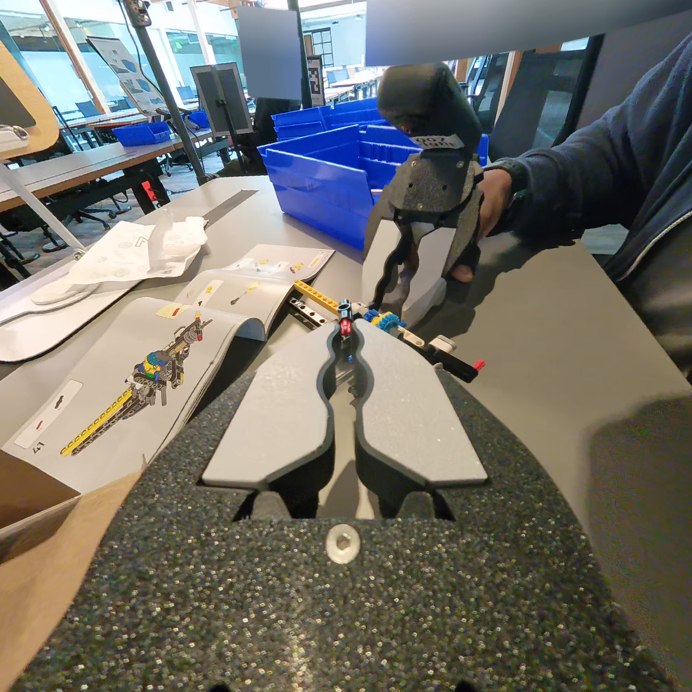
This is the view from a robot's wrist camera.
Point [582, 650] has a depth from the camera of 39 mm.
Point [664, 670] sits 115 mm from the camera.
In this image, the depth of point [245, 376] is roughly 94 mm.
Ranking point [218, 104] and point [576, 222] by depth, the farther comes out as point [218, 104].
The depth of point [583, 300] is 283 mm.
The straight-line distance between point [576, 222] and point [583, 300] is 142 mm.
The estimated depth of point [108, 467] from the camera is 193 mm.
